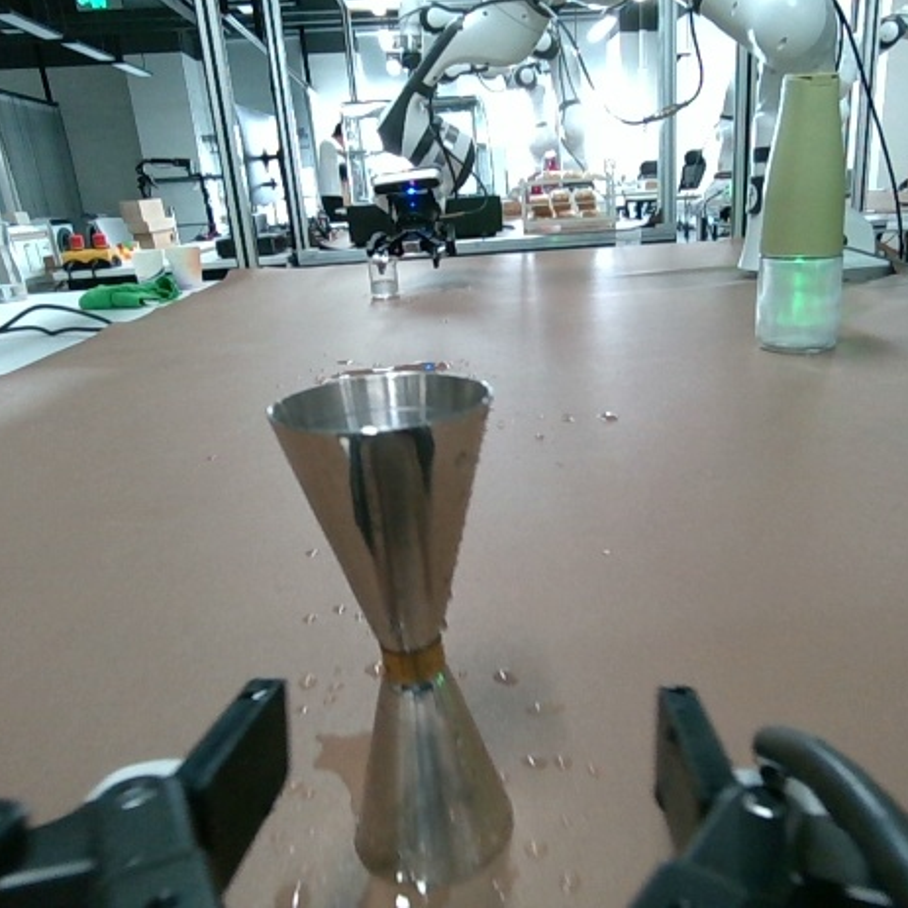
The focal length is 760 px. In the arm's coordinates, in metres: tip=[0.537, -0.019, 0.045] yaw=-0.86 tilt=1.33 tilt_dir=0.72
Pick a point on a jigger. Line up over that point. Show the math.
Jigger: at (379, 446)
Where the gripper would land: (490, 894)
Error right in the picture ≈ -0.011 m
Error up in the picture ≈ 0.003 m
Picture right, in the arm's axes = (cos(yaw), sin(yaw)) = (cos(-0.86), sin(-0.86)) = (0.652, -0.758)
Picture up, in the arm's axes = (-sin(yaw), cos(yaw)) = (0.758, 0.652)
Move = error right × picture right + error up × picture up = -0.011 × (0.652, -0.758) + 0.003 × (0.758, 0.652) = (-0.005, 0.010) m
Target = tip + move = (0.537, -0.019) + (-0.005, 0.010) = (0.532, -0.009) m
Distance to move = √((-0.005)² + 0.010²) = 0.011 m
Lined up before moving (within 0.02 m)? 0.011 < 0.02, so yes
